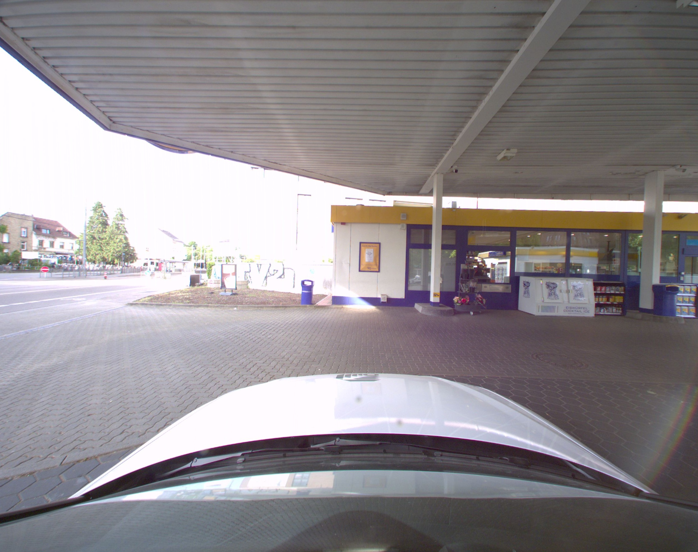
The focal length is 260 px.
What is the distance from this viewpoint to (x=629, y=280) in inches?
359

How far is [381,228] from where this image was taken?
30.7 ft

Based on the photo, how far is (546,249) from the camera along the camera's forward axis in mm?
14092

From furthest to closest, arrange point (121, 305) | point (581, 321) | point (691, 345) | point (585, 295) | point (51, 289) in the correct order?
point (51, 289) > point (121, 305) > point (585, 295) > point (581, 321) > point (691, 345)

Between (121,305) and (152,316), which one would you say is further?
(121,305)

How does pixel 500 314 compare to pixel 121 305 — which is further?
pixel 121 305

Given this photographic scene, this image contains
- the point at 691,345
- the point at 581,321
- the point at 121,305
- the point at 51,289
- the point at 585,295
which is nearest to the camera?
the point at 691,345

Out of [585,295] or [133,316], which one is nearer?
[585,295]

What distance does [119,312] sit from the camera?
9704 millimetres

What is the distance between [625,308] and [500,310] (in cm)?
394

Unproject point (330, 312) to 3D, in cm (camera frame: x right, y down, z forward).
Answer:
(-74, 121, 837)

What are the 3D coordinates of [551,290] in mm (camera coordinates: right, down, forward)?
(6207, 514, 8225)

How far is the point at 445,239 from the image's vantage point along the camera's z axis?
935cm

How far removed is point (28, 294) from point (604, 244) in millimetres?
30776

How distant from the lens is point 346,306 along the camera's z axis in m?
9.29

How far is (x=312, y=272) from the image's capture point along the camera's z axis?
14786 mm

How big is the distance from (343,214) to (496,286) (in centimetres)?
598

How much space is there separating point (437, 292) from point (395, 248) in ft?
7.05

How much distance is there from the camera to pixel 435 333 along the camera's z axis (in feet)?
19.8

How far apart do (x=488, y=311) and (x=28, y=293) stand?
23.9m

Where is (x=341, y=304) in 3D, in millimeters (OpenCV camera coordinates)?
(-462, 1071, 9387)

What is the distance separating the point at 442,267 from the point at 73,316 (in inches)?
504

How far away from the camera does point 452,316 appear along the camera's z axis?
7.70m
